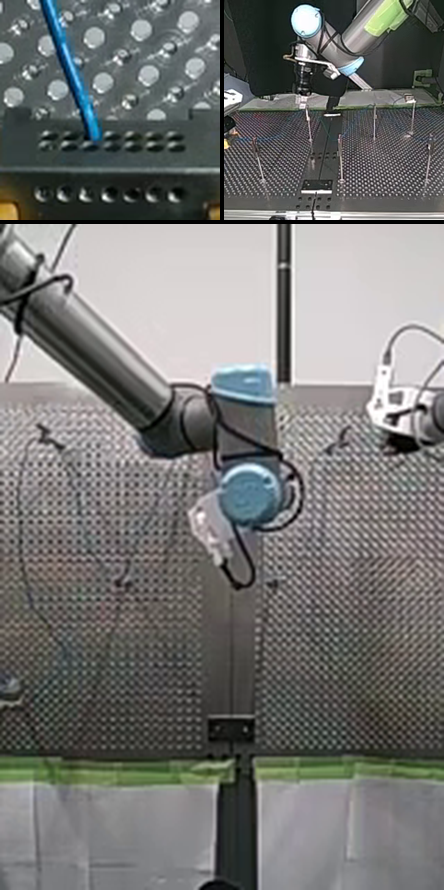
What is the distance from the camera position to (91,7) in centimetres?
31.0

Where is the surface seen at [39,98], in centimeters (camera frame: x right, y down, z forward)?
(-3.3, -0.5, 32.4)

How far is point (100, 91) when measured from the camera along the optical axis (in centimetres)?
32.1

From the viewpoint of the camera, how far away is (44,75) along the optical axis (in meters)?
0.320

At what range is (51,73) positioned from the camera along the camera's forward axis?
0.320 meters

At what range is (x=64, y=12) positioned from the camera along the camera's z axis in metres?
0.311

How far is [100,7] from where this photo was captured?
1.015 ft

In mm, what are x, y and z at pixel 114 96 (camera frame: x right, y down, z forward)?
(2, -6, 321)

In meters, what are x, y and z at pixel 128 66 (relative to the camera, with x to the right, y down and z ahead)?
(0.008, -0.020, 0.317)

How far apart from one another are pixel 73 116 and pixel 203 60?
66 millimetres

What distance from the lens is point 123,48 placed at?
314 millimetres

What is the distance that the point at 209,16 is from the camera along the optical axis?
308mm

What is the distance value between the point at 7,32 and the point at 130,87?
6.2 cm

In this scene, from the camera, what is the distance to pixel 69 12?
311 mm
